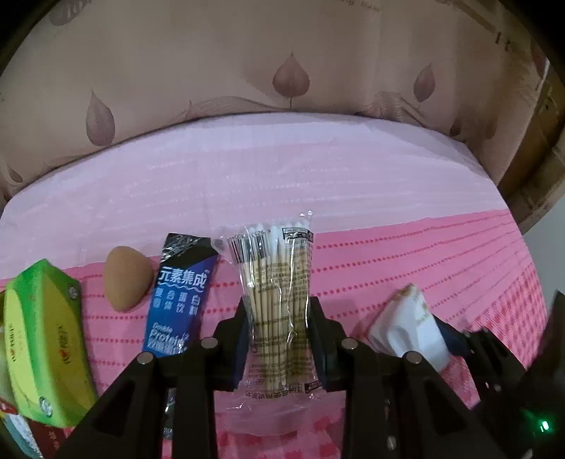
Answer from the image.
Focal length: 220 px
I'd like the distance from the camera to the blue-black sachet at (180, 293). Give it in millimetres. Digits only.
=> 143
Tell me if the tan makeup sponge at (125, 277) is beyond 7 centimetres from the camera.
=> yes
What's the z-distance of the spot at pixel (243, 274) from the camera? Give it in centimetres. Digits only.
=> 11.0
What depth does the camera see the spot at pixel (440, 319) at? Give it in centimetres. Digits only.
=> 15.6
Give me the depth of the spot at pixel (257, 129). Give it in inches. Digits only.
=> 10.3
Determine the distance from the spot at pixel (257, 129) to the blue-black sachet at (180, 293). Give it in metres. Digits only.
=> 0.228
